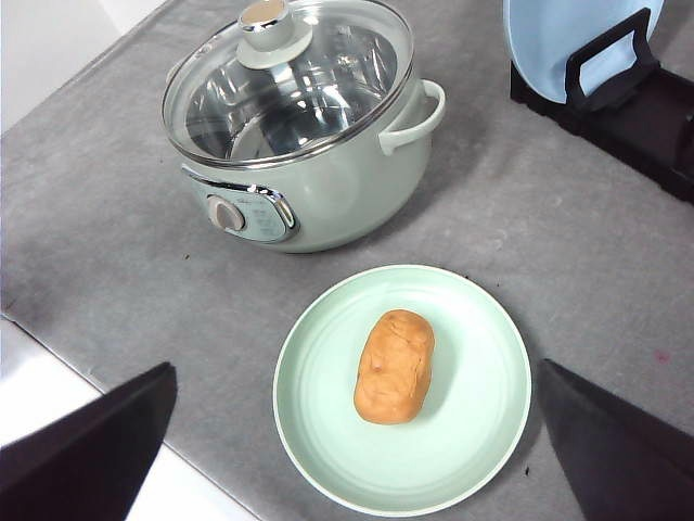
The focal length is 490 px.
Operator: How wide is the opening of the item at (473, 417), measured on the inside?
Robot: 18 centimeters
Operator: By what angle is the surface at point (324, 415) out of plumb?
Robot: 82°
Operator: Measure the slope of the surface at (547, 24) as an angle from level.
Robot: 73°
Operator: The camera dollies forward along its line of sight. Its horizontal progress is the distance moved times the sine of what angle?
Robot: 37°
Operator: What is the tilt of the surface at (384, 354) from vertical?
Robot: 89°
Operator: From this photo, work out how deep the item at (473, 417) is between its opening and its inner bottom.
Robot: 2 centimeters
